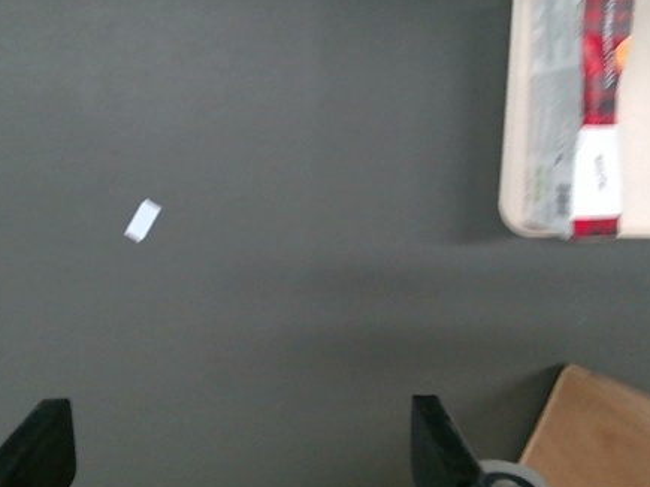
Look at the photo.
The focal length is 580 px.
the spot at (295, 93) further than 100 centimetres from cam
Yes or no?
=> no
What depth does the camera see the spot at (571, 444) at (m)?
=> 0.556 metres
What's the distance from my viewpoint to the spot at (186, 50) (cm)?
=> 52.1 centimetres
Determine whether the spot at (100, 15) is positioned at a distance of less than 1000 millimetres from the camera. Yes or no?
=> yes
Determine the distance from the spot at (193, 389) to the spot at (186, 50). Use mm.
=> 331 millimetres
